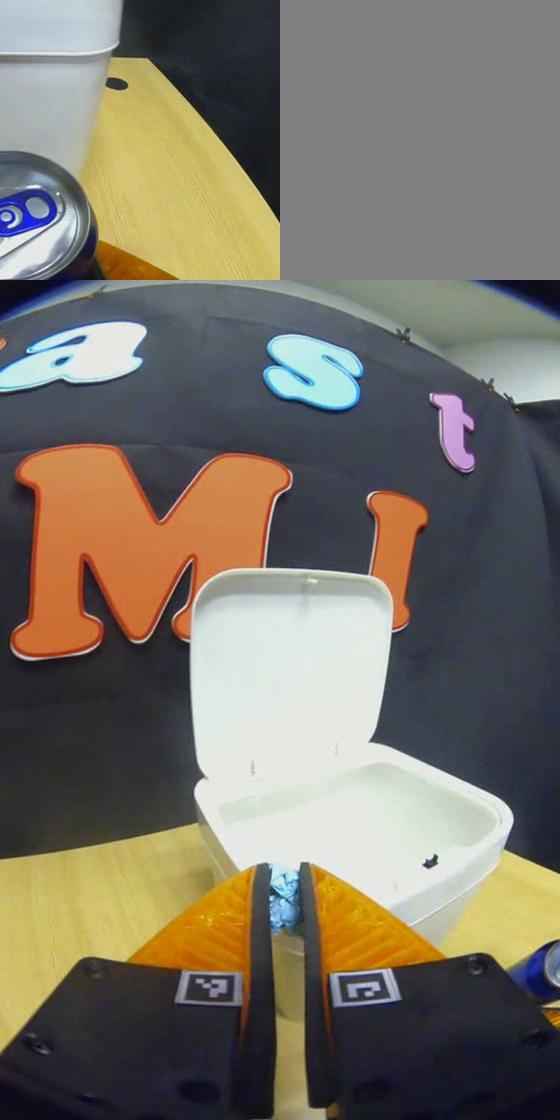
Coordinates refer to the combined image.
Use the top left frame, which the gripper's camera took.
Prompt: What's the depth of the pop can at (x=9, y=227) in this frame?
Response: Approx. 3.8 in.

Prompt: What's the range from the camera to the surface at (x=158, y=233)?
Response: Approx. 14.5 in.

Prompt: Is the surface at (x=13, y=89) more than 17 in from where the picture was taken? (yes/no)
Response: No.

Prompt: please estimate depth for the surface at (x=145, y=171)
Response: Approx. 17.8 in.

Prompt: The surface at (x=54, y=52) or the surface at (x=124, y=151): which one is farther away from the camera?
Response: The surface at (x=124, y=151).

